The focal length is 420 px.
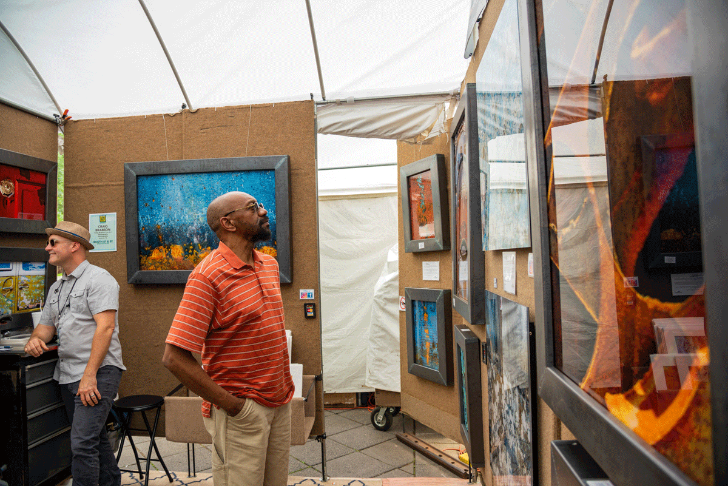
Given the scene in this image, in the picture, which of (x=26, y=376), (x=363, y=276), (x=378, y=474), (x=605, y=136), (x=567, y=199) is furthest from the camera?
(x=363, y=276)

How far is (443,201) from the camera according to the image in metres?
3.11

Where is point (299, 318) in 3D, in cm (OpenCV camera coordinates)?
(-51, 61, 340)

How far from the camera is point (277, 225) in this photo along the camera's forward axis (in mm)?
3328

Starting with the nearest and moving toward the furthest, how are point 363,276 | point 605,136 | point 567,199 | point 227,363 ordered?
point 605,136, point 567,199, point 227,363, point 363,276

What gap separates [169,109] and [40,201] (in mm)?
1278

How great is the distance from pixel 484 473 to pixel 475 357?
656mm

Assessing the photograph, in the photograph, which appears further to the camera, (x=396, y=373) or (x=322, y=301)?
(x=322, y=301)

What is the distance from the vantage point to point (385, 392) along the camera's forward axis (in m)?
4.29

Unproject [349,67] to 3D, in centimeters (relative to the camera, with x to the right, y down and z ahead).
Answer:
(-11, -132, 320)

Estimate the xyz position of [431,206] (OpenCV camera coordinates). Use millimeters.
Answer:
(532, -289, 3359)

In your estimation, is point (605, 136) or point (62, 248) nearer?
point (605, 136)

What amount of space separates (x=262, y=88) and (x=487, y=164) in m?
2.45

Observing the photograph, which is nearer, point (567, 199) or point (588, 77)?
point (588, 77)

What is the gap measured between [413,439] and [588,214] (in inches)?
144

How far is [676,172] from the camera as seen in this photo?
0.44 m

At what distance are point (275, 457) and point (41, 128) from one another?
338 cm

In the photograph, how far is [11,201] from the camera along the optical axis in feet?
10.5

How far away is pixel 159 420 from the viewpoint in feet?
11.6

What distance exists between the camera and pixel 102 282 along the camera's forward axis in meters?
2.70

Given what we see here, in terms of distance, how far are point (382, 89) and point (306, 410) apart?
2.52 meters

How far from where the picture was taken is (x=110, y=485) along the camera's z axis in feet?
8.84

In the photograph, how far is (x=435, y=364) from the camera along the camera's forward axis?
11.0ft
